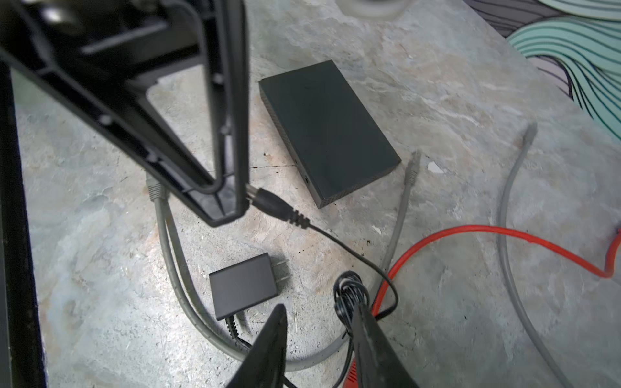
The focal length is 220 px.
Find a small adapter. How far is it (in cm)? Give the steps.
Position in the image: (243, 290)
Edges: (213, 299), (274, 276)
Apparent size = sqrt((274 - 213)**2 + (299 - 276)**2) = 65 px
Actual size ~ 4.9 cm
Depth = focal length * actual size / apparent size = 220 * 4.9 / 65 = 16.6 cm
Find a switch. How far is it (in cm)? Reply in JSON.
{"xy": [327, 131], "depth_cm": 24.3}
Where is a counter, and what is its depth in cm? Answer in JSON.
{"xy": [437, 84], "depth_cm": 33.2}
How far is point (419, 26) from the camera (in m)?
0.38
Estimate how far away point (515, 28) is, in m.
0.41
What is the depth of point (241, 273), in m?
0.18
